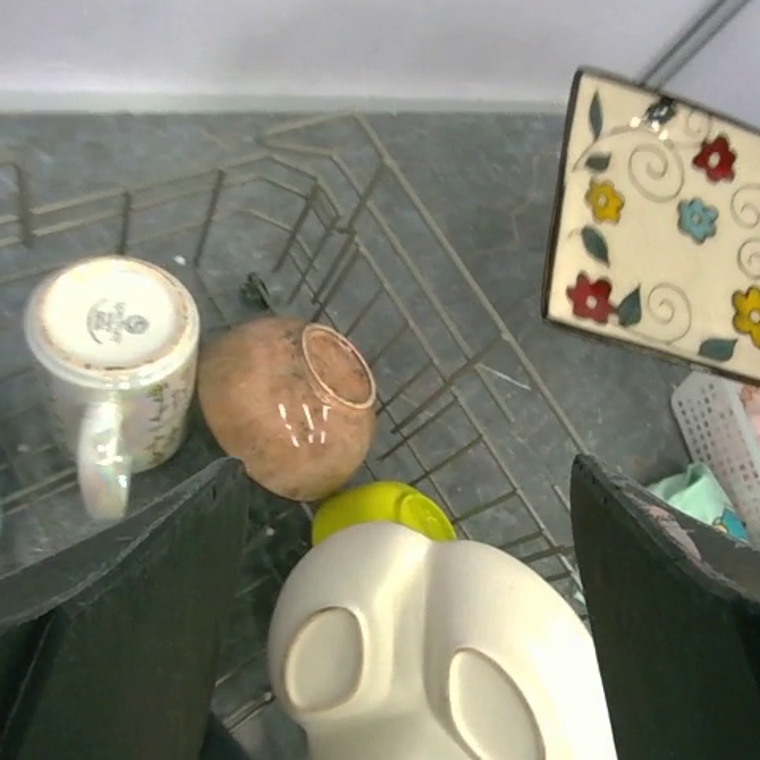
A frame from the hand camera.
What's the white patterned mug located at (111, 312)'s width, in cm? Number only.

8.0

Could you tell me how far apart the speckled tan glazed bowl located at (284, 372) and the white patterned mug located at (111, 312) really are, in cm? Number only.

10.2

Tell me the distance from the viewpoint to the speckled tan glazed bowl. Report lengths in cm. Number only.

41.4

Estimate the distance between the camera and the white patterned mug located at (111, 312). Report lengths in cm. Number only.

36.4

